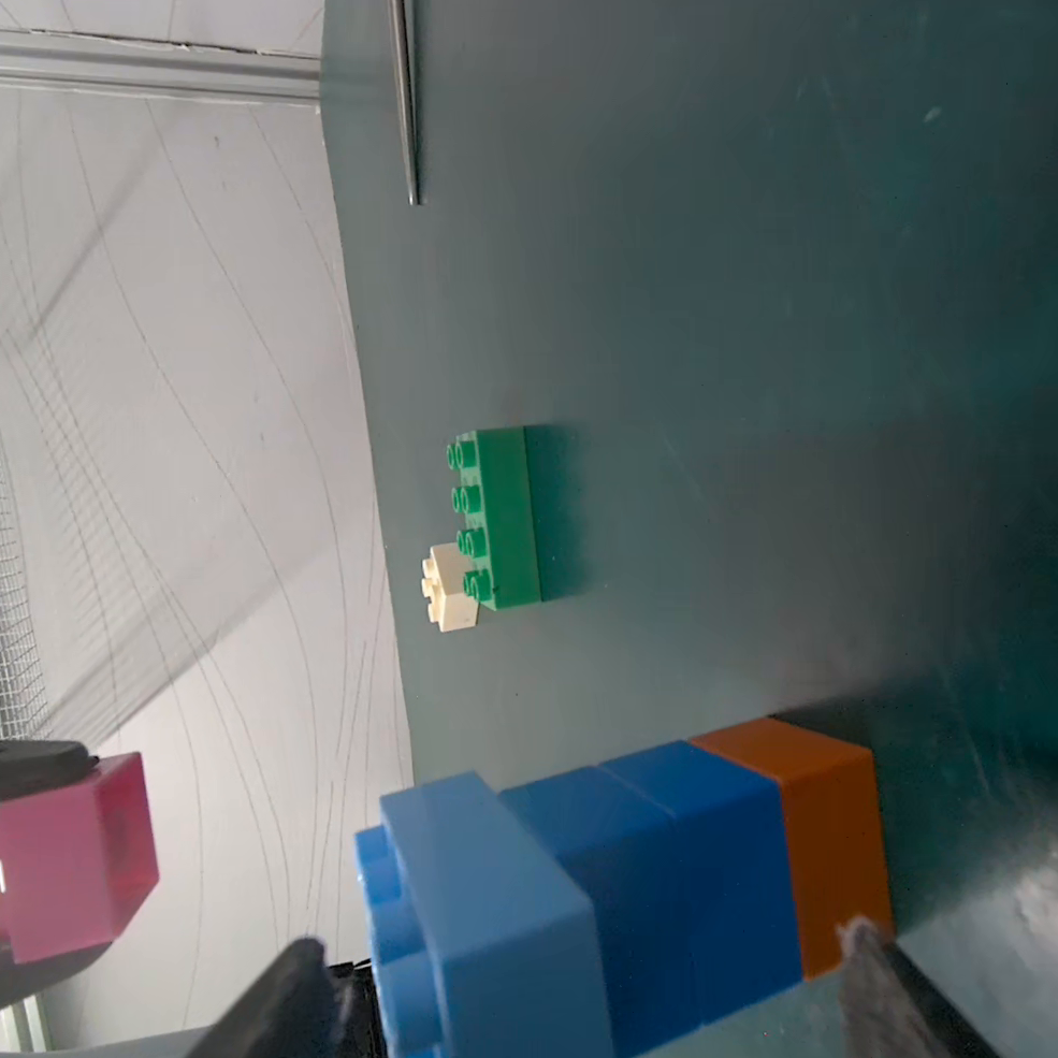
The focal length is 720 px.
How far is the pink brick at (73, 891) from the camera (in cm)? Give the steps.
True size ≈ 3.7 cm
Edge pixels: (56, 789), (84, 949)
Apparent size = √((84 - 56)² + (949 - 789)²) = 162 px
Depth = focal length × true size / apparent size = 720 × 3.7 / 162 = 16.4 cm
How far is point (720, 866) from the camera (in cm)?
10.8
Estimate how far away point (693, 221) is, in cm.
15.5
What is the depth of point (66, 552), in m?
0.754
